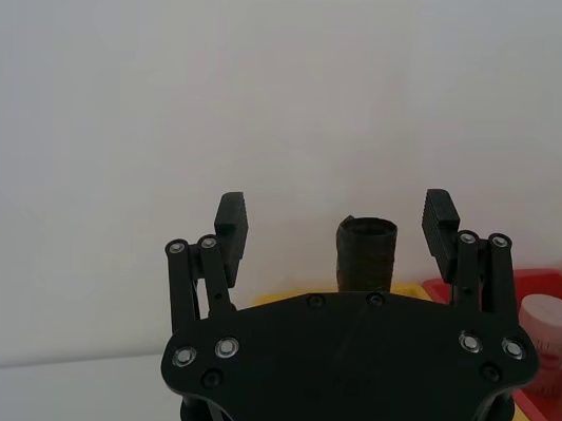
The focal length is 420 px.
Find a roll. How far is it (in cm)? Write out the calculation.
Location: (365, 253)
Endpoints: (336, 253), (394, 253)
Size in pixels = 394 − 336 = 58 px
Physical size ≈ 4.6 cm
Distance from the camera = focal length × physical size ÷ size in pixels = 420 × 4.6 ÷ 58 = 33.3 cm
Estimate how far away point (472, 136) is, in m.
0.451
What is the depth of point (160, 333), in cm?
46.6
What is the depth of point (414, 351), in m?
0.102
